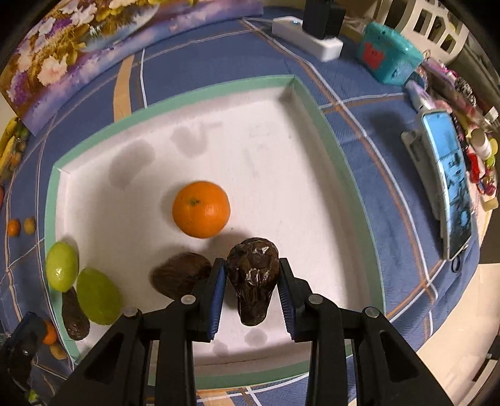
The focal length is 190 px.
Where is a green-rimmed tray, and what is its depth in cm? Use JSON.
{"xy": [309, 103], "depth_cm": 13.6}
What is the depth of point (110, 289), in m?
0.123
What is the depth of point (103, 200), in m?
0.148
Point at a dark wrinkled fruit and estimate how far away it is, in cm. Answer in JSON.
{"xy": [252, 276], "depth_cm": 9.5}
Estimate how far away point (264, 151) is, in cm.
15.2
